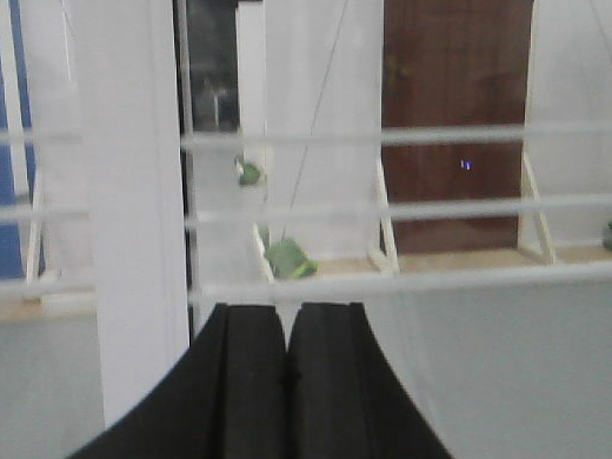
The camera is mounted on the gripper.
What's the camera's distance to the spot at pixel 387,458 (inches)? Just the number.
3.0
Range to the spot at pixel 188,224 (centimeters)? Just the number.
50.8
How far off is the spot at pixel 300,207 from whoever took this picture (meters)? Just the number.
0.527
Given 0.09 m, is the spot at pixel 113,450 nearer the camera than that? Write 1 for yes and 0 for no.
1
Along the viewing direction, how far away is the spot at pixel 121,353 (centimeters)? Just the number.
52.8
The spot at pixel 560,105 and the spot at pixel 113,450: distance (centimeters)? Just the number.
55.0
